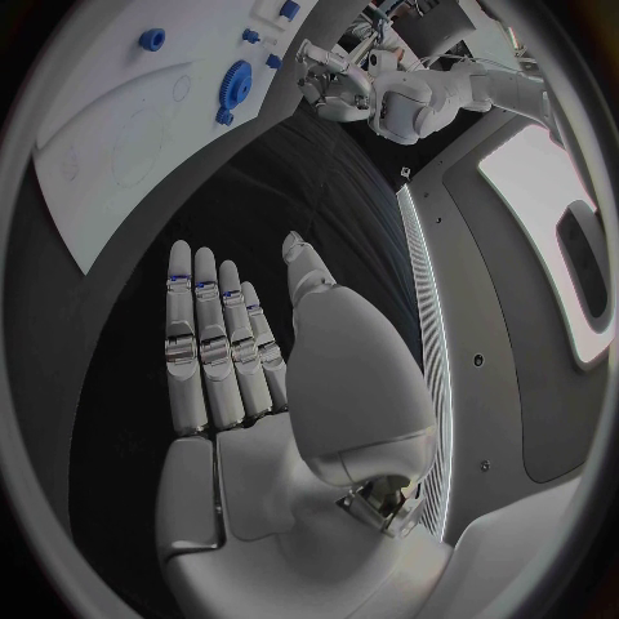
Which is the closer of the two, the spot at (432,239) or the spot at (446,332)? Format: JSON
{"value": "spot at (446,332)"}
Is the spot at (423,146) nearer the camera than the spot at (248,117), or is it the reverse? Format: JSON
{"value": "spot at (248,117)"}
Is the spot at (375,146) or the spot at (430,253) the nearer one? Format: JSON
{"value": "spot at (430,253)"}
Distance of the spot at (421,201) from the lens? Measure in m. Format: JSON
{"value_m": 2.00}
